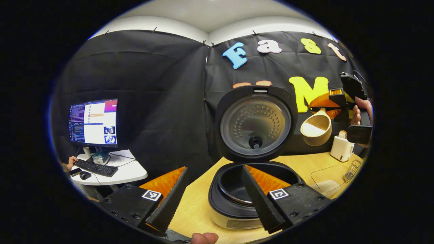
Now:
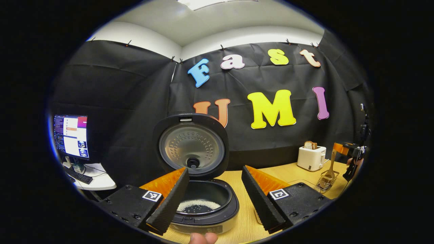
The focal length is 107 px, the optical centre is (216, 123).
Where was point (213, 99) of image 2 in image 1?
[253, 80]
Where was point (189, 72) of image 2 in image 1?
[224, 54]
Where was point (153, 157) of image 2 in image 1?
[188, 140]
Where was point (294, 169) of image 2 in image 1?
[327, 159]
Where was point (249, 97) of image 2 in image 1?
[290, 80]
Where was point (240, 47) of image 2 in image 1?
[273, 34]
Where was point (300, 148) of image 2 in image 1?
[335, 137]
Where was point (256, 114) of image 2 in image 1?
[298, 97]
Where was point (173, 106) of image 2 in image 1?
[210, 87]
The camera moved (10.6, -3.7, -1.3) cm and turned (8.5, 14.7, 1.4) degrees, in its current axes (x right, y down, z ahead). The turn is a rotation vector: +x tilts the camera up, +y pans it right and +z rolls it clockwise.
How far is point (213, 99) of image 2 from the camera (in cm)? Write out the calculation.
Same point in image 1: (253, 80)
Lens distortion: too large to triangulate
Estimated depth ≈ 84.5 cm
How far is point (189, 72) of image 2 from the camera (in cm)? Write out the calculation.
Same point in image 1: (224, 54)
Lens distortion: too large to triangulate
Estimated depth ≈ 96.6 cm
